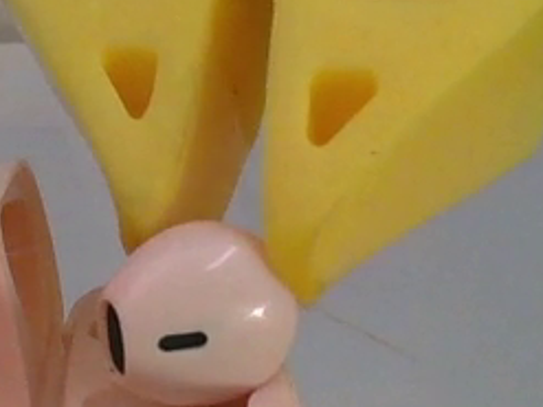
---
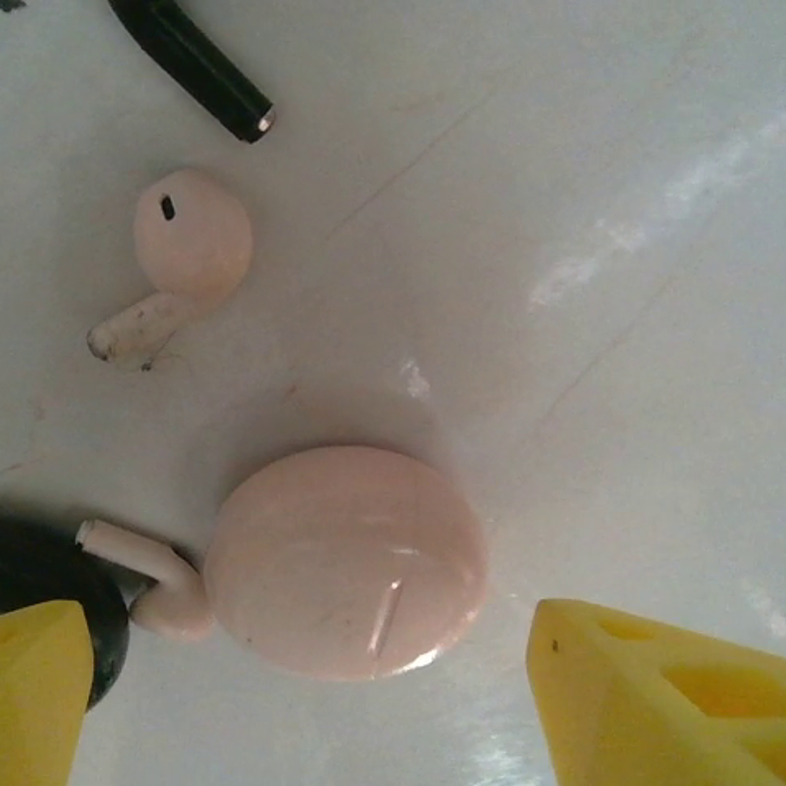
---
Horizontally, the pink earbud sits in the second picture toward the left.
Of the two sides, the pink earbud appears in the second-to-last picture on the left.
